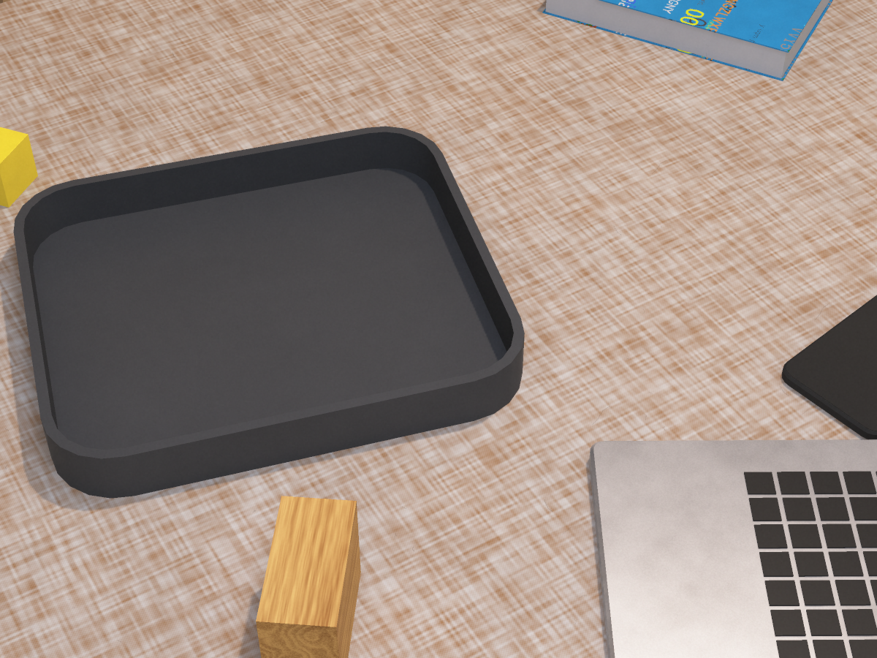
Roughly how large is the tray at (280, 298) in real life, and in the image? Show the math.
True size ~ 29.1 cm
Edges: (31, 353), (489, 253)
Size in the image = sqrt((489 - 31)**2 + (353 - 253)**2) = 469 px
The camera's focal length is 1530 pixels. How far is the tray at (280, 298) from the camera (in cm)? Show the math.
Distance = focal length * true size / size in the image = 1530 * 29.1 / 469 = 94.9 cm
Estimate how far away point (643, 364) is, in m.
0.96
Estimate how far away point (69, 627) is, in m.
0.82
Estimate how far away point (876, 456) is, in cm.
88.7
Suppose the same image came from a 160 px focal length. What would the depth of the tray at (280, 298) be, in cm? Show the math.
Distance = focal length * true size / size in the image = 160 * 29.1 / 469 = 9.9 cm
